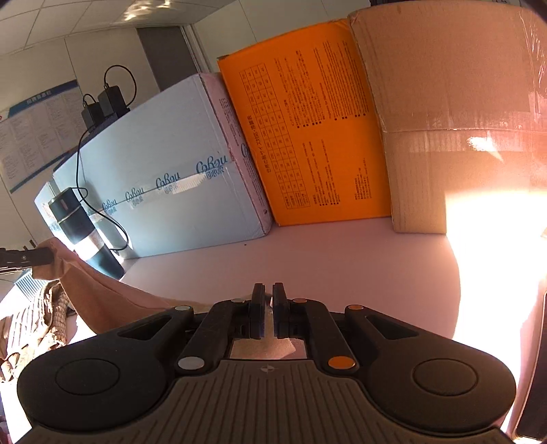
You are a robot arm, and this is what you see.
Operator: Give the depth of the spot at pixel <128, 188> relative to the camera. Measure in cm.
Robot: 42.4 cm
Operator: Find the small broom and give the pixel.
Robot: I can't see the small broom here.
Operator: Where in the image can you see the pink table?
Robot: <342, 266>
